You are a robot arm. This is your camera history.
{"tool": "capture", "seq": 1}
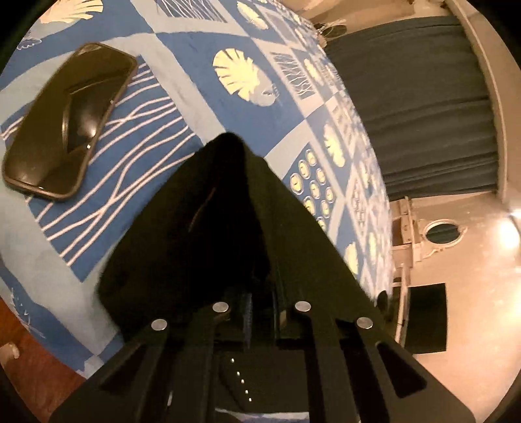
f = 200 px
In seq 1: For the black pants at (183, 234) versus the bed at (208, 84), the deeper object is the bed.
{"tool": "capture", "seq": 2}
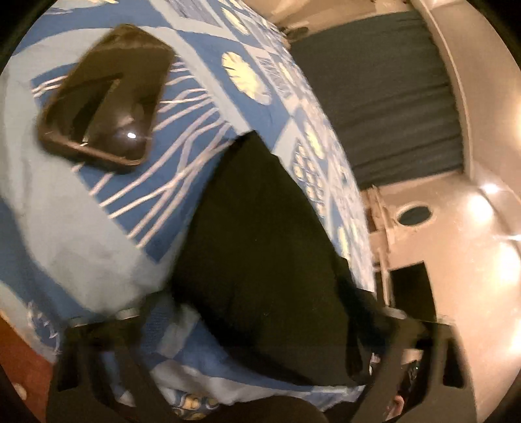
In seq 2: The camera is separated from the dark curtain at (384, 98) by 2.131 meters.
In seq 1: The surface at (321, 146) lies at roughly 0.415 meters from the camera.
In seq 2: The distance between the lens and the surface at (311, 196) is 0.354 meters.
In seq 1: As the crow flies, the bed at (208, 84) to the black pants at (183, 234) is 0.178 meters.
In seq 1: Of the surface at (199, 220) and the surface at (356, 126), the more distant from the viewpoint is the surface at (356, 126).
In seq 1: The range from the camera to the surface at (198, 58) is 0.185 meters.
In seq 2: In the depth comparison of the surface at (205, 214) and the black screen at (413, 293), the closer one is the surface at (205, 214).
